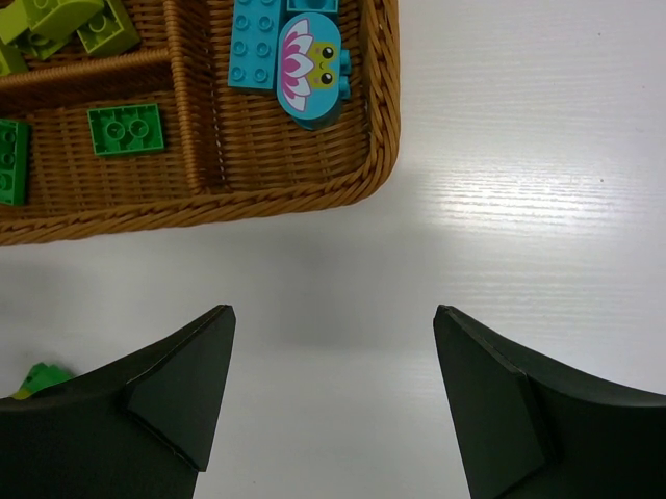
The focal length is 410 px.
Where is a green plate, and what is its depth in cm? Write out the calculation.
Position in the image: (126, 127)
Edges: (91, 133), (162, 126)
Span in the image = √((162 − 91)² + (133 − 126)²) = 71 px
Real span ≈ 4.9 cm
Distance from the camera = focal length × real span ÷ span in the image = 410 × 4.9 ÷ 71 = 28.3 cm
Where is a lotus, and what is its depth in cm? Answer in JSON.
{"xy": [309, 68], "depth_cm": 24.6}
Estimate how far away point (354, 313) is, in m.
0.305
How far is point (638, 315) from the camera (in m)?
0.274
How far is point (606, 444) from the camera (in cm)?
5.6
